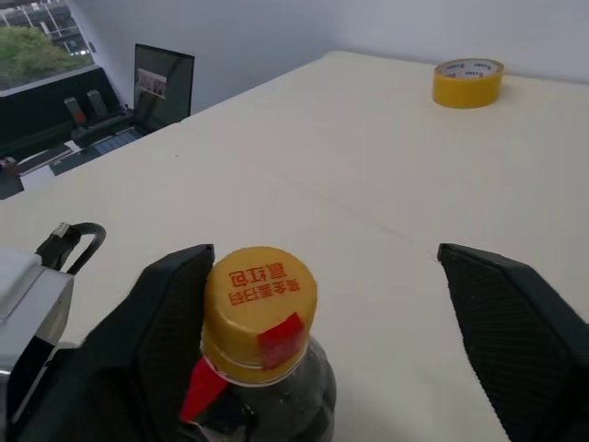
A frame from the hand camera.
**Tell me how far into the scene pixel column 86, row 157 sits, measured from the camera. Give it in cm.**
90.6 cm

**what is distance of pixel column 391, row 222 to the camera
Give it in cm.**
33.0 cm

**If I'm looking through this camera, how far away is the yellow cap located at column 259, row 308? Give it in cm.**
8.8 cm

**Less than 6 cm from the camera: is that where pixel column 259, row 273 is? True or false?**
false

**How far apart are the yellow cap located at column 259, row 308 and pixel column 480, row 56 in real space, point to point? Give it in cm.**
60.8 cm

